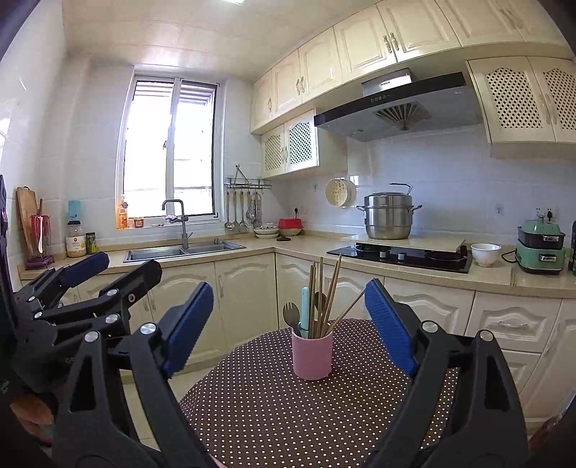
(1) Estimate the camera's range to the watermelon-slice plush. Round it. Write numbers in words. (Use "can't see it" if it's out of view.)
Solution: can't see it
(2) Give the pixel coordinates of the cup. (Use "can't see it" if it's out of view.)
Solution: (311, 356)
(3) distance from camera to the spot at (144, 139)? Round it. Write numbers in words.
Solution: one hundred forty-eight centimetres
